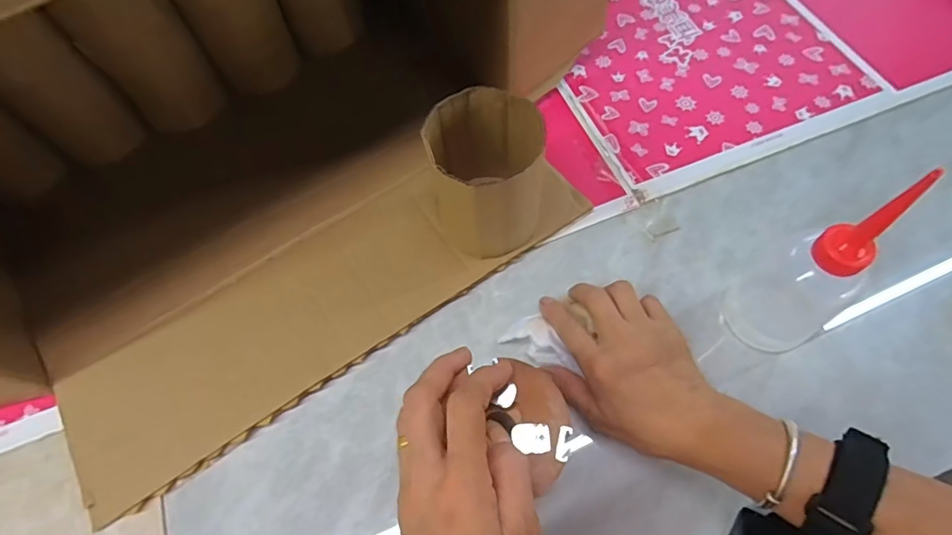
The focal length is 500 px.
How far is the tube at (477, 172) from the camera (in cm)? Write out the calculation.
Endpoints: (484, 86), (484, 258)
Real size ≈ 13.5 cm
Size in pixels = 258 - 86 = 172 px
Distance from the camera = focal length * real size / size in pixels = 500 * 13.5 / 172 = 39.2 cm
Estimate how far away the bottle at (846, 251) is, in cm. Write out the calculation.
Endpoints: (724, 298), (940, 178)
Real size ≈ 16.2 cm
Size in pixels = sqrt((940 - 724)^2 + (298 - 178)^2) = 247 px
Distance from the camera = focal length * real size / size in pixels = 500 * 16.2 / 247 = 32.8 cm
